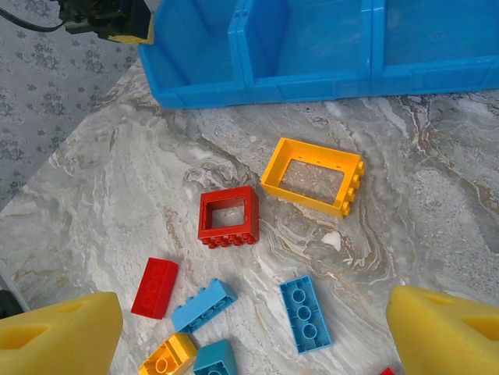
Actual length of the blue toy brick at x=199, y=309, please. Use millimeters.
68

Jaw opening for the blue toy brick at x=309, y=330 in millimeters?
31

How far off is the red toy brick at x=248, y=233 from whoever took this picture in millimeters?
330

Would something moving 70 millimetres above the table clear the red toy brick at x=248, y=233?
Yes

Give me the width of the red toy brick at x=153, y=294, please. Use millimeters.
37

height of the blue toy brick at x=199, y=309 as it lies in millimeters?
32

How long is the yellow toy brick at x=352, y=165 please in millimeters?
101

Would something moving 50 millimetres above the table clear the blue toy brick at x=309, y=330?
Yes

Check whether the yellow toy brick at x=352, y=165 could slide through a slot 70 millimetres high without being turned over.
Yes

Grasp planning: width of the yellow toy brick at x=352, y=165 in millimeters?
70

